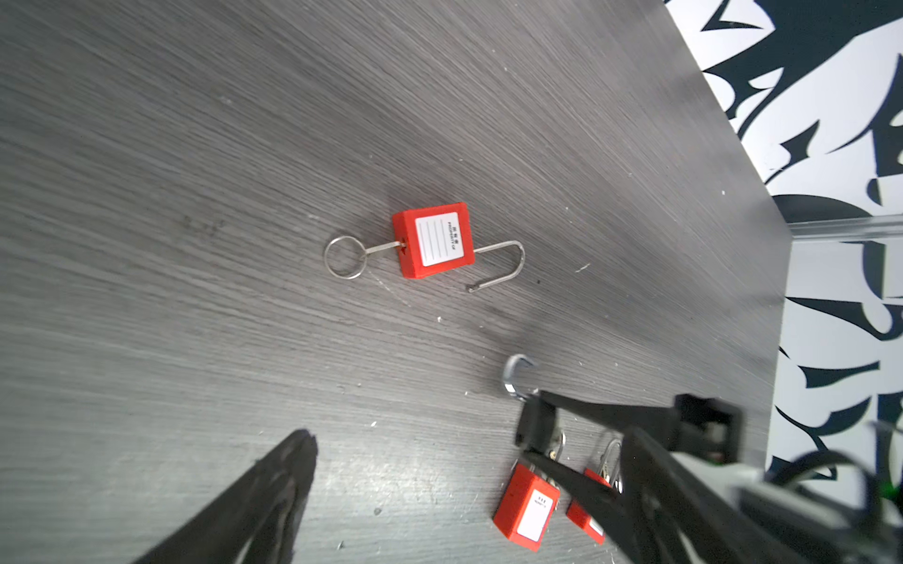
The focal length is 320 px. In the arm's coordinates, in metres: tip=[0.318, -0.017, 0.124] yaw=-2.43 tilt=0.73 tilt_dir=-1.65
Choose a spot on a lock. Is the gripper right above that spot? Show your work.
Lock: at (528, 504)
Spot straight below the gripper: (356, 364)
Gap right in the picture ≈ 0.125 m
Gap up in the picture ≈ -0.116 m
Picture right, in the arm's axes = (cos(yaw), sin(yaw)) = (cos(-2.43), sin(-2.43)) = (-0.757, -0.653)
Picture up, in the arm's axes = (-sin(yaw), cos(yaw)) = (0.653, -0.757)
Move = gap right * picture right + gap up * picture up = 0.125 * (-0.757, -0.653) + (-0.116) * (0.653, -0.757) = (-0.170, 0.006) m
New position = tip + move = (0.318, -0.017) + (-0.170, 0.006) = (0.148, -0.011) m
Length of the move = sqrt((-0.170)^2 + 0.006^2) = 0.170 m
Lined up (within 0.02 m)? 0.170 >= 0.02, so no
